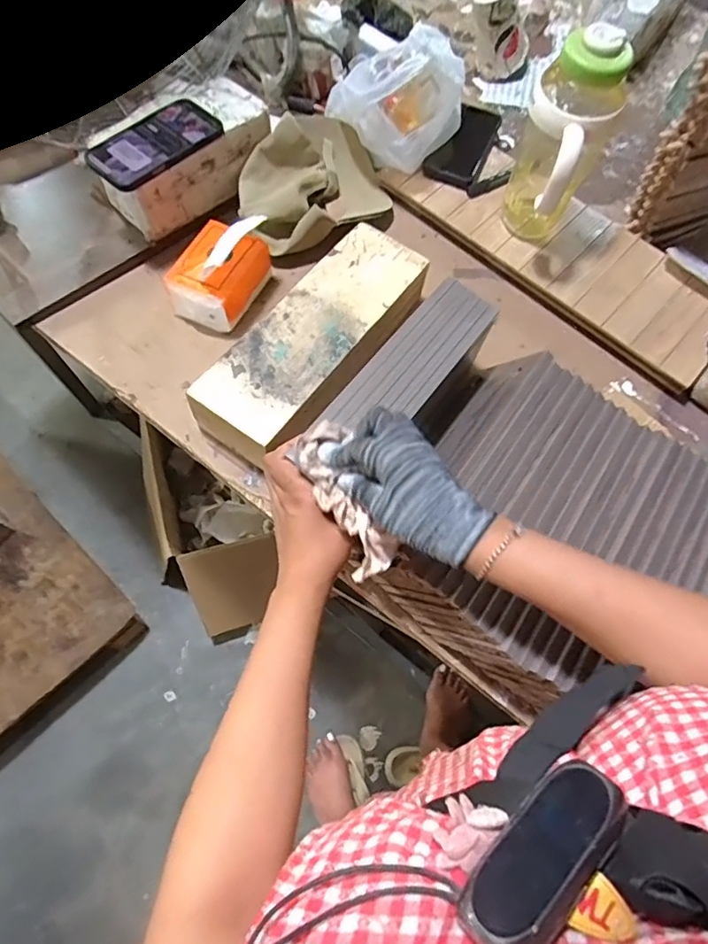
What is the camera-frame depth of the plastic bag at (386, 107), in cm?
73.5
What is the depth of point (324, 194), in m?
0.711
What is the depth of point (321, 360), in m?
0.607
